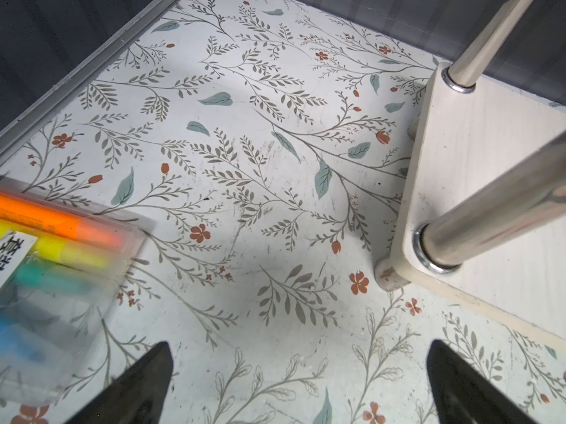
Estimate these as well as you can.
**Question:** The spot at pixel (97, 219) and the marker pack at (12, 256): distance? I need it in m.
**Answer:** 0.045 meters.

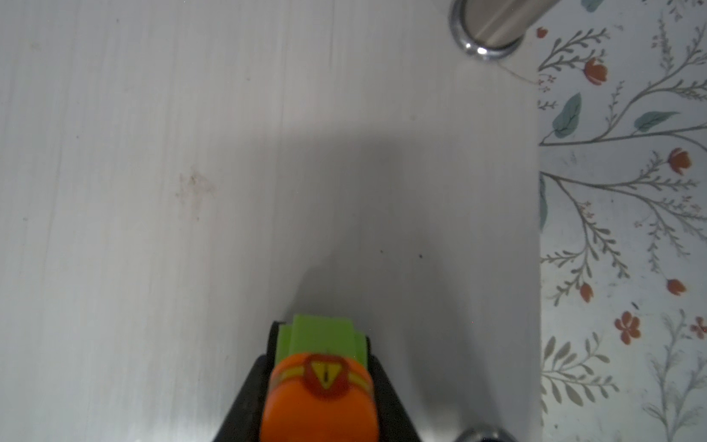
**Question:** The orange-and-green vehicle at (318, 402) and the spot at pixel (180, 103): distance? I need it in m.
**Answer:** 0.102 meters.

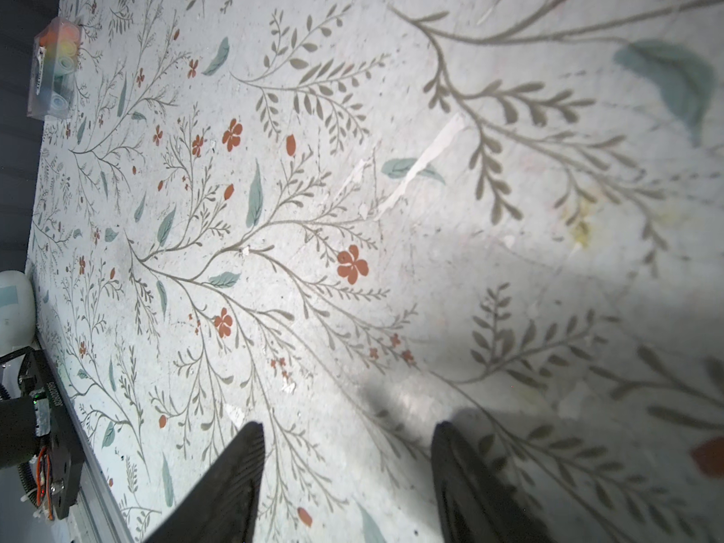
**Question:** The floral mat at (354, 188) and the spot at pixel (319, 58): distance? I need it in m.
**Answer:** 0.059 meters.

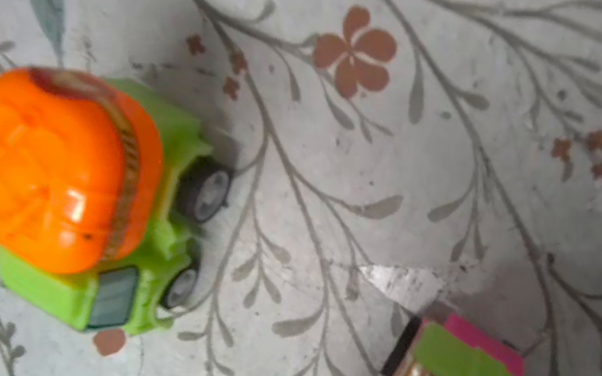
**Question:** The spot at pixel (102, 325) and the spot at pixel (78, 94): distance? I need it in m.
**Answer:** 0.042 meters.

